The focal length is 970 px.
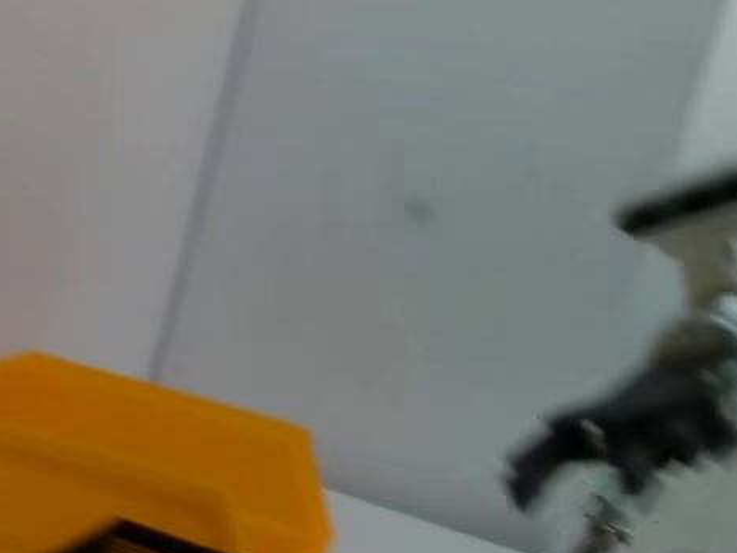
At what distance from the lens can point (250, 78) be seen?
874 millimetres

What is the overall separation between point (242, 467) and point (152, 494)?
0.125 m

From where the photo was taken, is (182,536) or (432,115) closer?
(182,536)

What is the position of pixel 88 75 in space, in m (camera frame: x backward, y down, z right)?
(-0.671, -0.135, -0.188)

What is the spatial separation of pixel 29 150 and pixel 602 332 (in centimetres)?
47.5

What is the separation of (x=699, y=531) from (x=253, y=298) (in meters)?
1.876

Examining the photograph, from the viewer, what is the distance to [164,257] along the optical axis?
2.847 feet

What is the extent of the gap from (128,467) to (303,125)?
0.475 meters

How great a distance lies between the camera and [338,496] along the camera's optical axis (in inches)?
32.86

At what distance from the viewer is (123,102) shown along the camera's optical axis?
725mm

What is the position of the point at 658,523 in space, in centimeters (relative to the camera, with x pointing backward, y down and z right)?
(-241.0, 62.2, 72.9)

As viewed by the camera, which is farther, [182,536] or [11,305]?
[11,305]

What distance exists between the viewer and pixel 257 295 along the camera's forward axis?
88.4 centimetres

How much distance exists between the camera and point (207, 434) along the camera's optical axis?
22.52 inches

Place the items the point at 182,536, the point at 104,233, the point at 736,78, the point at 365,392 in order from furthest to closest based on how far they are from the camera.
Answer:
the point at 736,78 > the point at 365,392 > the point at 104,233 > the point at 182,536

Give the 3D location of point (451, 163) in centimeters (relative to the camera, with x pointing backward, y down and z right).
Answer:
(-84.0, -9.8, 7.1)

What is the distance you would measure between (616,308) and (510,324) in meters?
0.091

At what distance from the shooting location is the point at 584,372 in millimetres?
829

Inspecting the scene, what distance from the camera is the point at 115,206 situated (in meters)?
0.754

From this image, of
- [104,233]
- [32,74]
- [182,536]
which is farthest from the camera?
[104,233]

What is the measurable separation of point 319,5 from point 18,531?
0.543m

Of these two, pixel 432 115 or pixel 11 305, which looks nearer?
pixel 11 305

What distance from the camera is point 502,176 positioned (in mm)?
832
